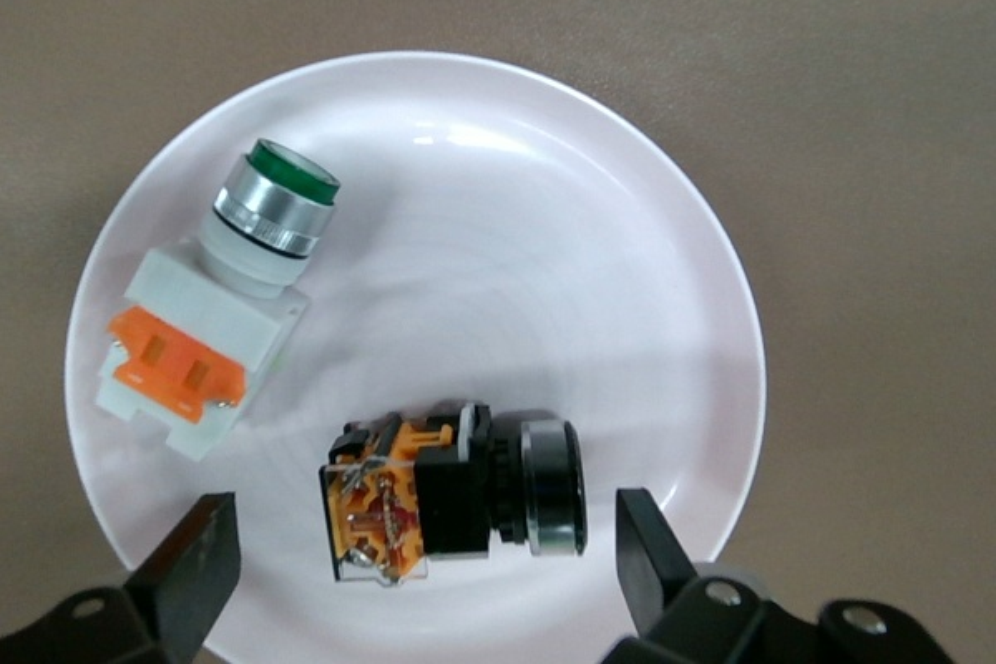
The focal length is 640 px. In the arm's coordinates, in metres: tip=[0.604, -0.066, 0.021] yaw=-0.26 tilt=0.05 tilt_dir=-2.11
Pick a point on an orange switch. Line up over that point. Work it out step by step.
Orange switch: at (450, 492)
Where the gripper would land: (426, 501)
Gap right in the image ~ 0.006 m
Gap up in the image ~ 0.004 m
Image right, in the arm's axes = (cos(yaw), sin(yaw)) = (cos(-0.26), sin(-0.26)) = (0.966, -0.257)
Image up, in the arm's axes = (-sin(yaw), cos(yaw)) = (0.257, 0.966)
Move = gap right * image right + gap up * image up = 0.006 * (0.966, -0.257) + 0.004 * (0.257, 0.966) = (0.007, 0.002) m
Goal = tip + move = (0.604, -0.066) + (0.007, 0.002) = (0.611, -0.064) m
Distance to move = sqrt(0.007**2 + 0.002**2) = 0.007 m
Already lined up (within 0.02 m)? 0.007 < 0.02, so yes
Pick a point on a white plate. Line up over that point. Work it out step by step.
White plate: at (631, 251)
Where the gripper would land: (426, 501)
Gap right in the image ~ 0.055 m
Gap up in the image ~ 0.061 m
Image right, in the arm's axes = (cos(yaw), sin(yaw)) = (cos(-0.26), sin(-0.26)) = (0.966, -0.257)
Image up, in the arm's axes = (-sin(yaw), cos(yaw)) = (0.257, 0.966)
Move = gap right * image right + gap up * image up = 0.055 * (0.966, -0.257) + 0.061 * (0.257, 0.966) = (0.069, 0.045) m
Goal = tip + move = (0.604, -0.066) + (0.069, 0.045) = (0.673, -0.021) m
Distance to move = sqrt(0.069**2 + 0.045**2) = 0.082 m
Already lined up (within 0.02 m)? 0.082 >= 0.02, so no
